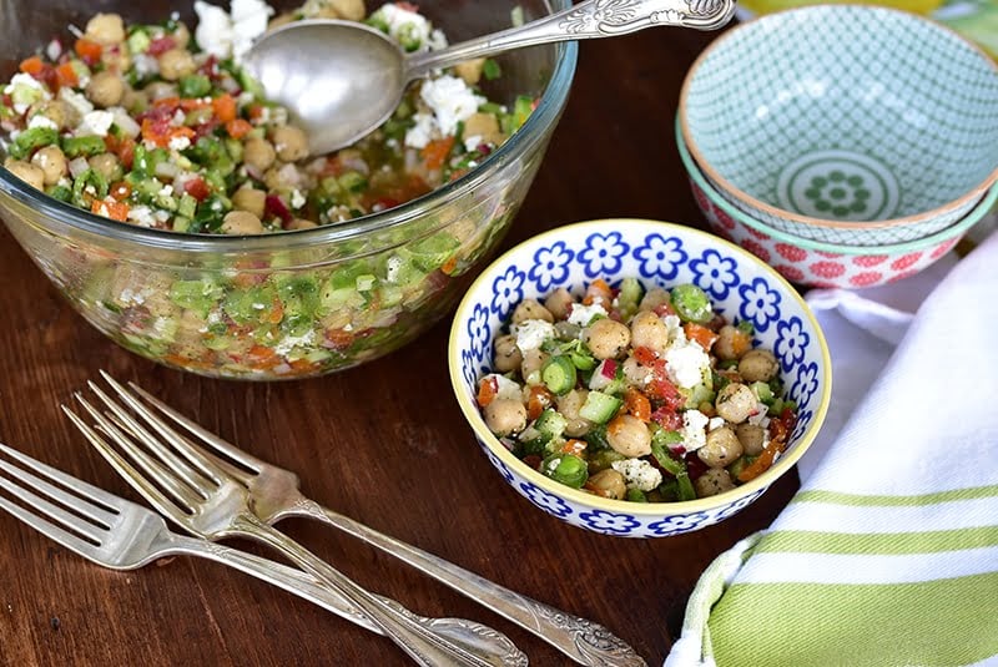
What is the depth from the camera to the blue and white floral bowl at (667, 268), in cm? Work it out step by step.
Edges: (449, 378), (831, 378)
True size across the view ≈ 11.9 cm
Size in the image = 831 - 449 = 382 px
Focal length ≈ 1860 px
Distance from the camera = focal length · true size / size in the image = 1860 · 11.9 / 382 = 57.9 cm
